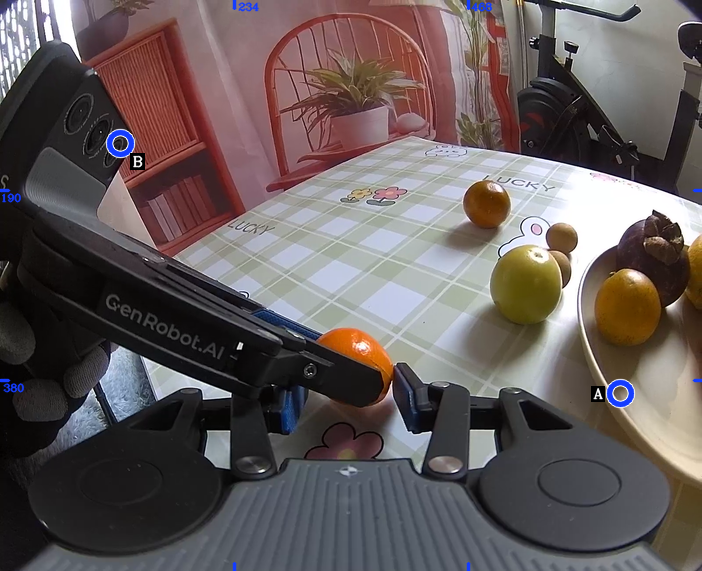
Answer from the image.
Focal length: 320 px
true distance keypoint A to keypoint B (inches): 11.4
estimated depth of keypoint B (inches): 5.0
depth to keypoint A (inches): 4.7
